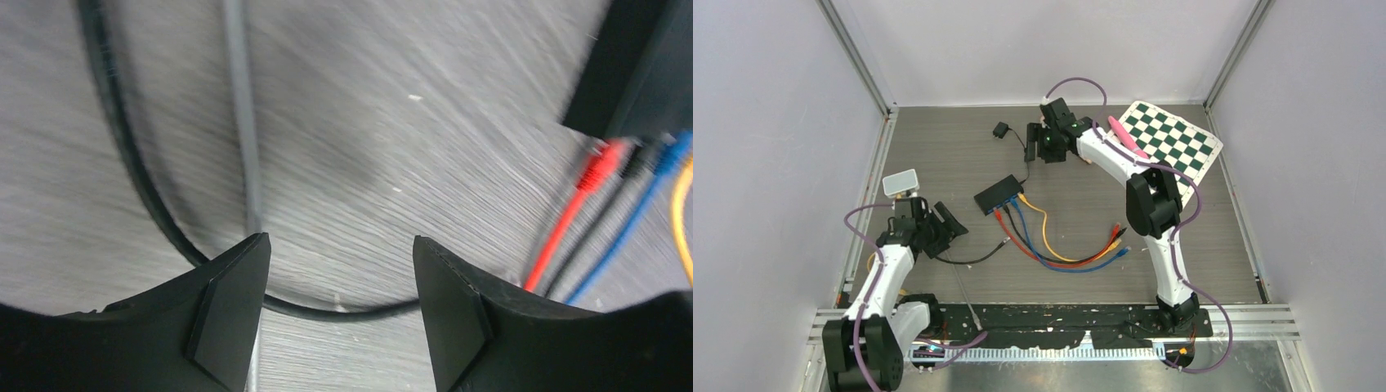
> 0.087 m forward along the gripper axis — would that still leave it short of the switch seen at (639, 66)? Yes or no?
no
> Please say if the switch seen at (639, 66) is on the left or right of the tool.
right
